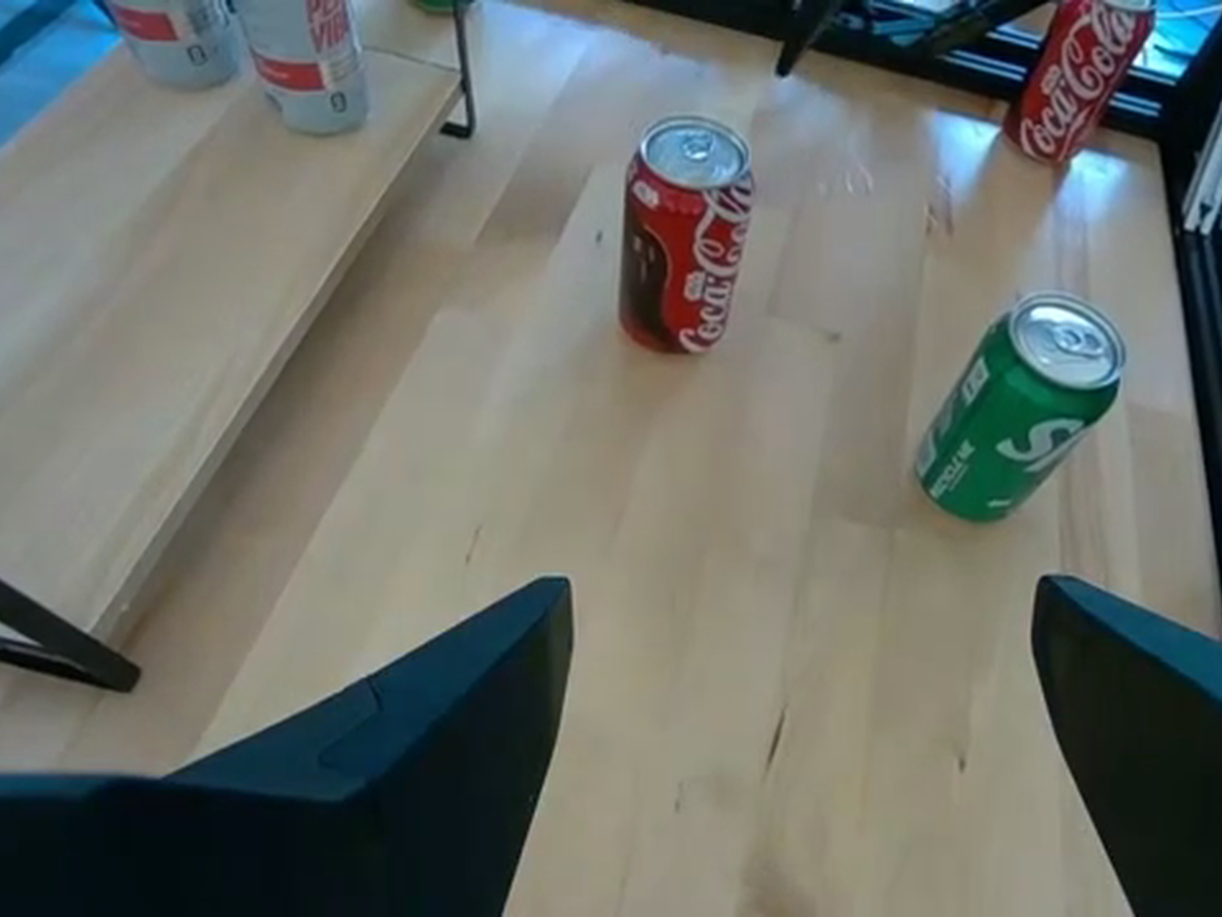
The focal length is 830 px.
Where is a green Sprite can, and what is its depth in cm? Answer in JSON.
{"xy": [1034, 390], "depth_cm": 36.1}
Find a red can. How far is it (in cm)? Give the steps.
Position in the image: (1098, 36)
Edges: (1042, 53), (1115, 89)
Size in pixels = √((1115 − 1042)² + (89 − 53)²) = 81 px
Actual size ≈ 5.9 cm
Depth = focal length × actual size / size in pixels = 830 × 5.9 / 81 = 60.5 cm
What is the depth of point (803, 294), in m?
0.531
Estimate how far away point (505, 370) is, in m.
0.466
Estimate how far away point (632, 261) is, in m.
0.436
